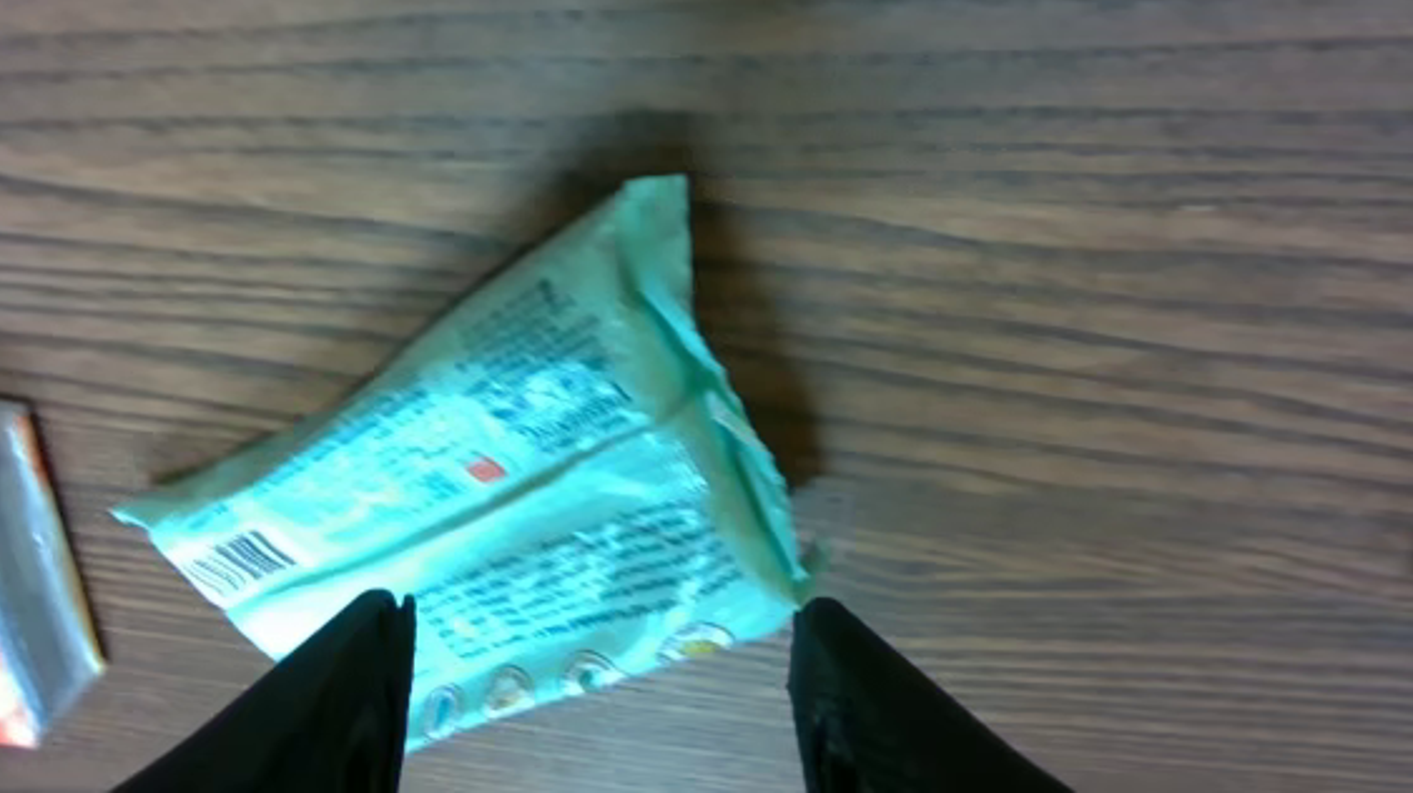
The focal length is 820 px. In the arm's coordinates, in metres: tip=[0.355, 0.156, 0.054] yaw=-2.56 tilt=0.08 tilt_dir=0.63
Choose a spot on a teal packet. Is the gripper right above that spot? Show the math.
Teal packet: at (540, 488)
Where the gripper would land: (624, 481)
Error right in the picture ~ -0.013 m
Error up in the picture ~ -0.003 m
Picture right, in the arm's axes = (cos(yaw), sin(yaw)) = (cos(-2.56), sin(-2.56)) = (-0.836, -0.549)
Picture up, in the arm's axes = (-sin(yaw), cos(yaw)) = (0.549, -0.836)
Move = error right * picture right + error up * picture up = -0.013 * (-0.836, -0.549) + (-0.003) * (0.549, -0.836) = (0.009, 0.010) m
Target = tip + move = (0.355, 0.156) + (0.009, 0.010) = (0.364, 0.166) m
Distance to move = sqrt(0.009**2 + 0.010**2) = 0.013 m
Lined up (within 0.02 m)? 0.013 < 0.02, so yes
